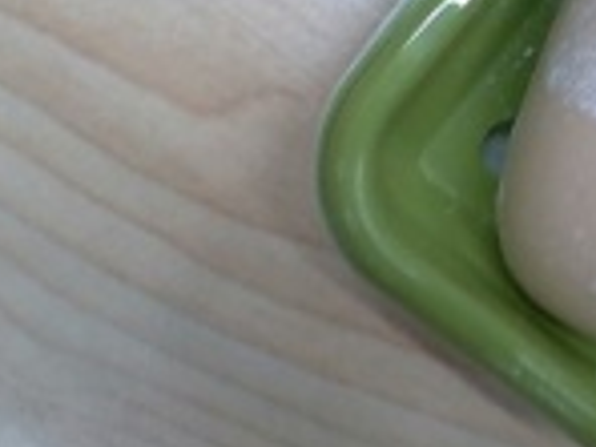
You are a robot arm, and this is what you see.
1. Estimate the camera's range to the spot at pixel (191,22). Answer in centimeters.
15.9 centimeters.
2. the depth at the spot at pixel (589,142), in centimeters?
12.6 centimeters.
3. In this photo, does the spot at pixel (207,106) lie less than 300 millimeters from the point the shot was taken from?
Yes.
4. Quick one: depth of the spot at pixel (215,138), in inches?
6.4 inches.
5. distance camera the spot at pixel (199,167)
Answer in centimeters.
16.3 centimeters.
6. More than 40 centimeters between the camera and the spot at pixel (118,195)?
No.
